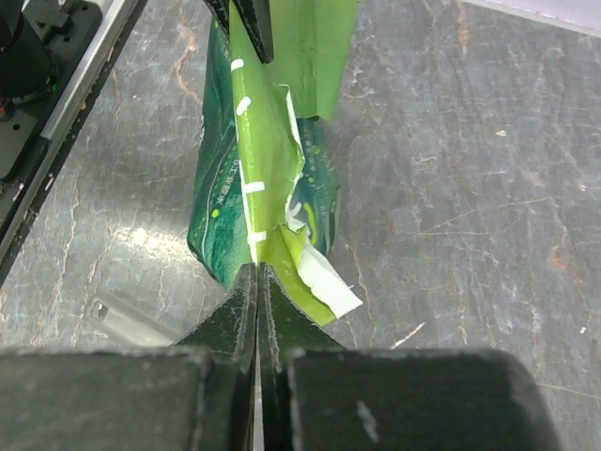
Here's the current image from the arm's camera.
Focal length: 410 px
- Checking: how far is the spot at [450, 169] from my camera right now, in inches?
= 15
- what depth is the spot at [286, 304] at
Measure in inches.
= 4
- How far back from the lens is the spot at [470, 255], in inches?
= 14
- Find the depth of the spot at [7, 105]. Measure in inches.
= 13
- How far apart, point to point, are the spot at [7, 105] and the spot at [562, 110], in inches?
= 21
